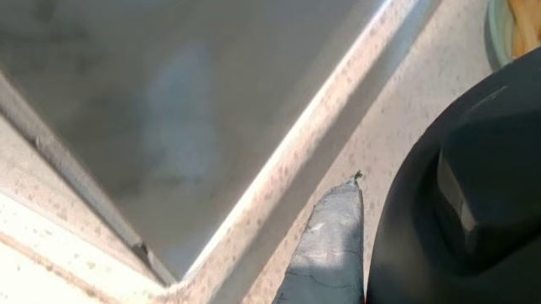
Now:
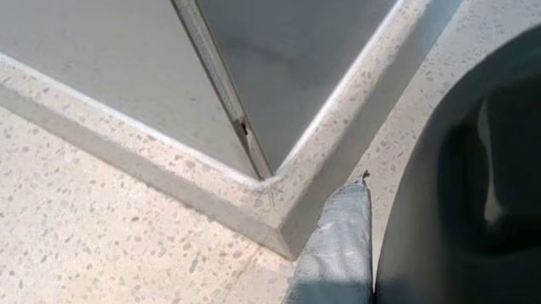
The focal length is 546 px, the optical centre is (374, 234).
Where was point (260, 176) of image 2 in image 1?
[165, 283]
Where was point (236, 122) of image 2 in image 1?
[135, 247]
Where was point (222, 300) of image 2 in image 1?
out of view
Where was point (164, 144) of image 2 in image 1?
[62, 240]
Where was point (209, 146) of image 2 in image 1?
[109, 253]
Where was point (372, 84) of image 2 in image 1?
[289, 180]
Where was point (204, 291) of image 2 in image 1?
out of view
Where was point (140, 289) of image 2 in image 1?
out of view
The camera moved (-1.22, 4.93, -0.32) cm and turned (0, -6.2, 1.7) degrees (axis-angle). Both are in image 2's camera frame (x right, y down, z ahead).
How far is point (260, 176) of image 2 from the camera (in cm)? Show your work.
In image 1: (165, 283)
Lens distortion: small
Corrected for the turn = (165, 283) rotated by (0, 6.2, -1.7) degrees = (232, 286)
Shift in y = 286 - 176 = 110 px
Pixels from centre = 286 - 234 = 52 px
Depth = (focal length · move down - pixels from centre · move ahead) / shift = (546 · 4.93 - 52 · (-0.32)) / 110 = (2691.78 - (-16.64)) / 110 = 2708.42 / 110 = 24.6 cm
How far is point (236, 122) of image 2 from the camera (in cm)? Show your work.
In image 1: (135, 247)
Lens distortion: small
Corrected for the turn = (135, 247) rotated by (0, 6.2, -1.7) degrees = (203, 252)
Shift in y = 252 - 122 = 130 px
Pixels from centre = 252 - 234 = 18 px
Depth = (focal length · move down - pixels from centre · move ahead) / shift = (546 · 4.93 - 18 · (-0.32)) / 130 = (2691.78 - (-5.76)) / 130 = 2697.54 / 130 = 20.8 cm
